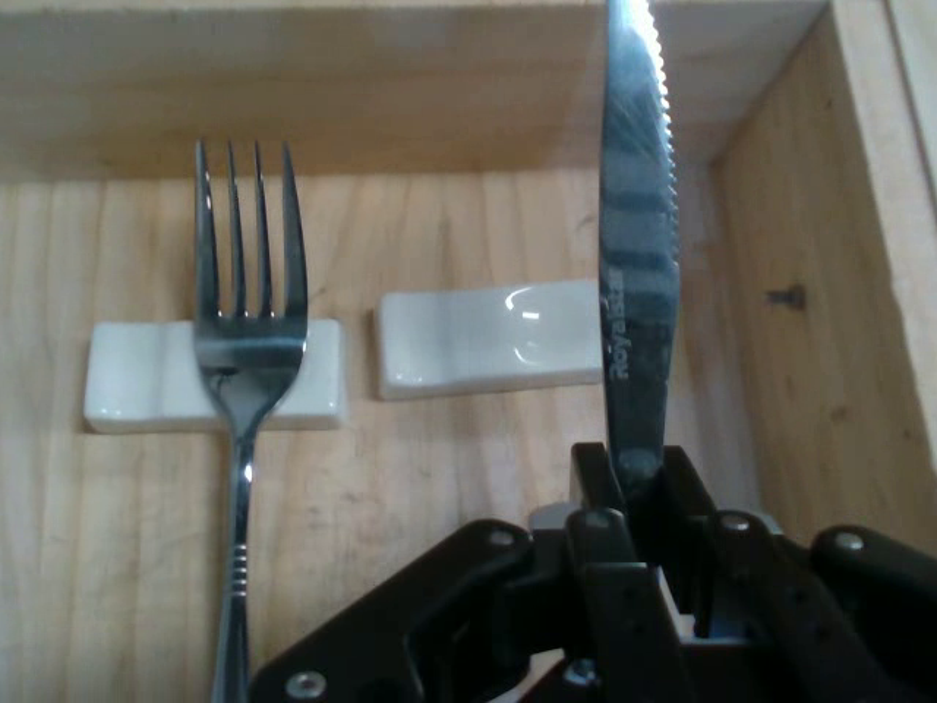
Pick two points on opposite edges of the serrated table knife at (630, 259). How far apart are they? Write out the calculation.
Real span ≈ 1.5 cm
Opposite edges: (599, 259), (678, 259)
Span in pixels = 678 - 599 = 79 px
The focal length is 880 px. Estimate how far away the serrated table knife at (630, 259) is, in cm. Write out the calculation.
Depth = focal length * real span / span in pixels = 880 * 1.5 / 79 = 16.7 cm
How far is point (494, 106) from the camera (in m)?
0.282
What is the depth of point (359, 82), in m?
0.267
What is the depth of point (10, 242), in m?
0.298
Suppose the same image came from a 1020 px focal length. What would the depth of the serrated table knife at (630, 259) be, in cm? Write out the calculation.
Depth = focal length * real span / span in pixels = 1020 * 1.5 / 79 = 19.4 cm
